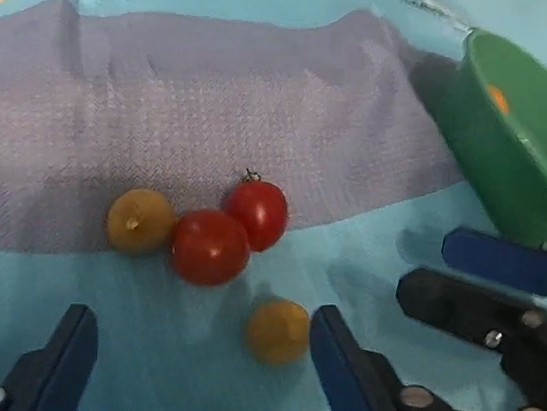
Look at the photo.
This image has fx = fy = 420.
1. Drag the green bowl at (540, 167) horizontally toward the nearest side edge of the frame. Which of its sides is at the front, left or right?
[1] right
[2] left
1
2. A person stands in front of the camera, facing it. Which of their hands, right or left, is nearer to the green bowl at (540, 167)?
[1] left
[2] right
1
